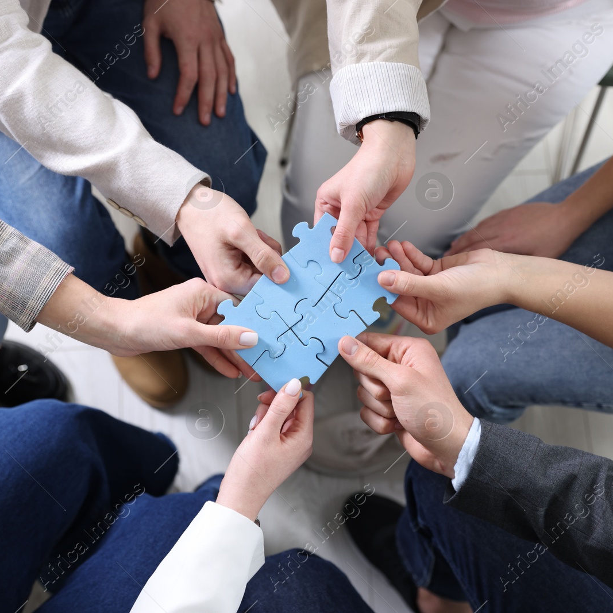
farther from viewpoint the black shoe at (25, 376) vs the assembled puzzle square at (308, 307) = the black shoe
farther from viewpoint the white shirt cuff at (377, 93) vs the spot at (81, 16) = the spot at (81, 16)
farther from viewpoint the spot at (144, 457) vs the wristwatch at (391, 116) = the spot at (144, 457)
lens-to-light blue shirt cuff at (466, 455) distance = 0.622 meters
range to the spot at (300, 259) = 0.667 meters
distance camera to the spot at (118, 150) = 0.688 meters
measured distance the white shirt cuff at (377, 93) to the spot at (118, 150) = 0.265 meters
